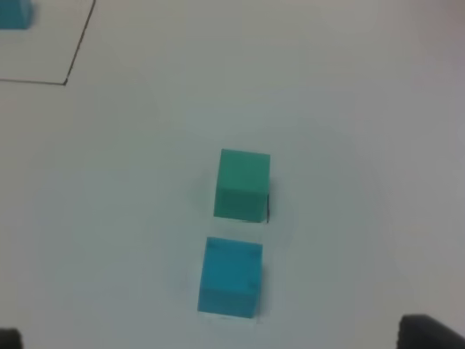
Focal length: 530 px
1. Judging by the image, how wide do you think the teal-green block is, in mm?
Approximately 39mm.
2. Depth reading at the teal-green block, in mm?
I'd estimate 399mm.
